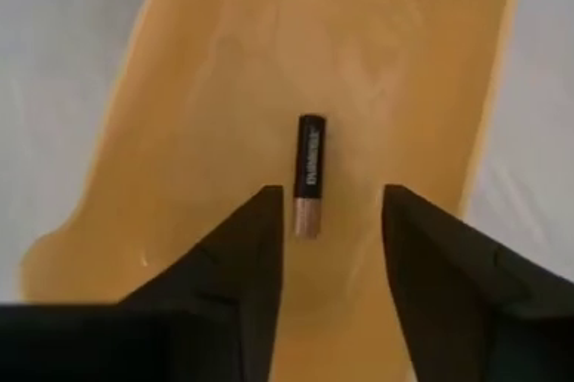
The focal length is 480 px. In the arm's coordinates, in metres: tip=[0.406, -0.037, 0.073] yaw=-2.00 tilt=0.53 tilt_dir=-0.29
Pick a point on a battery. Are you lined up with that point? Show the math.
Battery: at (311, 135)
Where the gripper would land: (335, 212)
Error right in the image ≈ -0.008 m
Error up in the image ≈ 0.027 m
Image right, in the arm's axes = (cos(yaw), sin(yaw)) = (cos(-2.00), sin(-2.00)) = (-0.416, -0.909)
Image up, in the arm's axes = (-sin(yaw), cos(yaw)) = (0.909, -0.416)
Move = error right · image right + error up · image up = -0.008 · (-0.416, -0.909) + 0.027 · (0.909, -0.416) = (0.028, -0.004) m
New position = tip + move = (0.406, -0.037) + (0.028, -0.004) = (0.434, -0.041) m
Length of the move = √(0.028² + (-0.004)²) = 0.028 m
Lined up (within 0.02 m)? 0.028 ≥ 0.02, so no
